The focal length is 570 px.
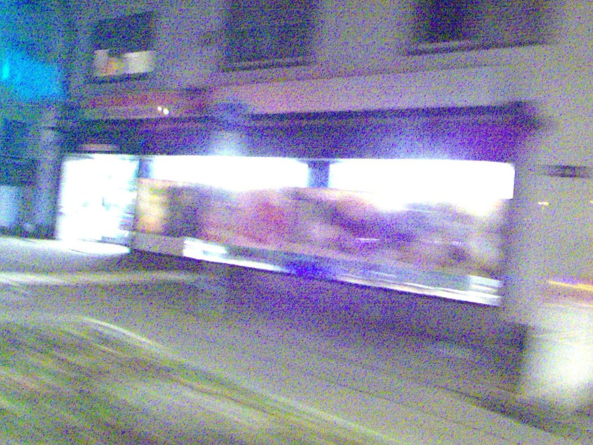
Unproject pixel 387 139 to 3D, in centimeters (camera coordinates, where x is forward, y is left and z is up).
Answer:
(1006, -163, 142)

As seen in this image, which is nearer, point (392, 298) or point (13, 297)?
point (13, 297)

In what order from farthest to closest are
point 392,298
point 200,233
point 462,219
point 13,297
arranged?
point 200,233 > point 392,298 > point 462,219 > point 13,297

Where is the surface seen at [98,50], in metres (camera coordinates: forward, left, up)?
(16.88, 5.40, 4.58)

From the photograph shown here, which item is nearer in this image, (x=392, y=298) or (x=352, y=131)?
(x=392, y=298)

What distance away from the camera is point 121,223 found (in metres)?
17.5

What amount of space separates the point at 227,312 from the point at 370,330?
217 cm

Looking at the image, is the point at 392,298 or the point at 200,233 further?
the point at 200,233

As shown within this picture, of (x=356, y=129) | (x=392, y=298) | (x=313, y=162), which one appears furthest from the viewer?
(x=313, y=162)

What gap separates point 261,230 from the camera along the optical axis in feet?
38.9

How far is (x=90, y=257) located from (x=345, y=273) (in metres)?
5.93

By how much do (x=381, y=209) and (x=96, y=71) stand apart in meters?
10.5

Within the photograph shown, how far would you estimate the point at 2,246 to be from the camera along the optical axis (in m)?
13.7

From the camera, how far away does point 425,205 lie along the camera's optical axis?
9.57 meters

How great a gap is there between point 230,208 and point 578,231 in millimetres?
7079

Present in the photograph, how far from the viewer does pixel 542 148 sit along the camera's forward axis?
28.9 ft

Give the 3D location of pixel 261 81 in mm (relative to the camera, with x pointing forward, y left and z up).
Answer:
(12796, 731, 2963)

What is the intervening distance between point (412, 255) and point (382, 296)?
879 mm

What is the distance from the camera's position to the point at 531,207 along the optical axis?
8.87 m

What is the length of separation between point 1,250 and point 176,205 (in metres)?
3.59

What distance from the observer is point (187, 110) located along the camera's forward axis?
1293 centimetres

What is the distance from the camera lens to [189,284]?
36.2ft

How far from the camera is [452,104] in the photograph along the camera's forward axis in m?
8.94
